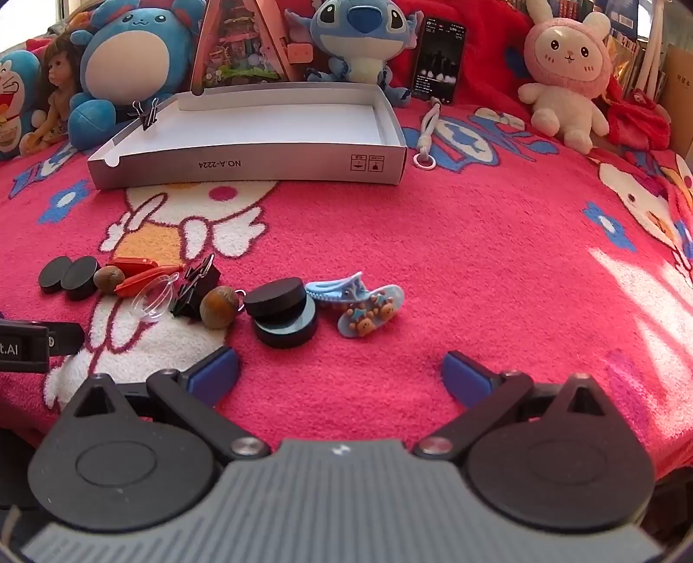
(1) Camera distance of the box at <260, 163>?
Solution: 24.8cm
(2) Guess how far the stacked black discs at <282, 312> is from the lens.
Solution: 16.1cm
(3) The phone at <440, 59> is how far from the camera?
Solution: 45.3cm
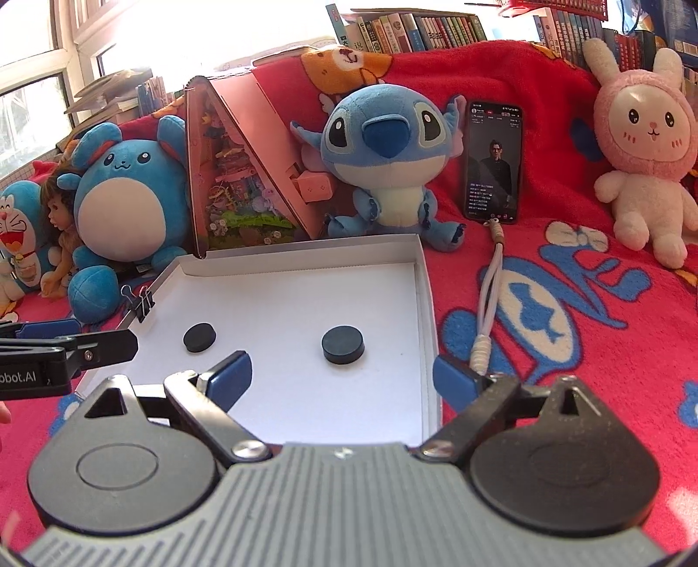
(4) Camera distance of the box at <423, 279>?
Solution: 28.2cm
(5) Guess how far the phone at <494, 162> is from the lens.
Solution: 38.3cm
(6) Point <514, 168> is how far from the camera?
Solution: 37.6cm
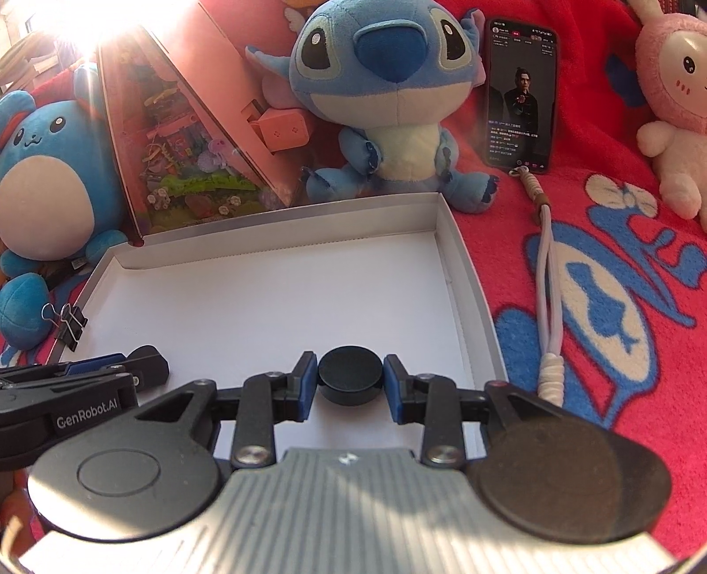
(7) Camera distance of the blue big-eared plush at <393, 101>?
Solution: 20.4cm
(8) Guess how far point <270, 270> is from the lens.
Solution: 24.3cm
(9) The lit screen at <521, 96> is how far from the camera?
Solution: 26.3cm
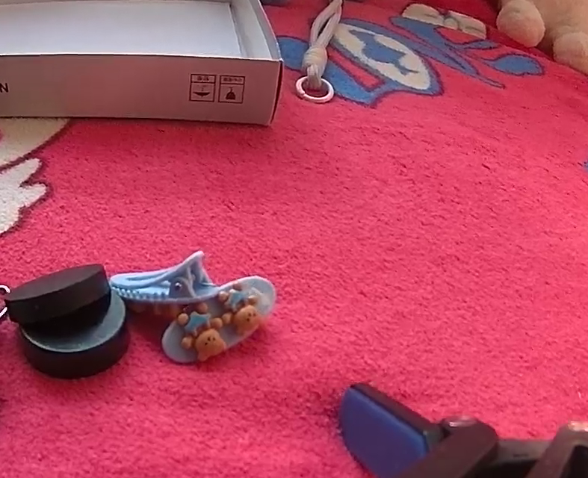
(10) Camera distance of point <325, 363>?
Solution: 17.1cm
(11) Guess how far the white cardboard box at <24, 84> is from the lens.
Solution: 24.2cm
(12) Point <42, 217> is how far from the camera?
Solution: 20.2cm
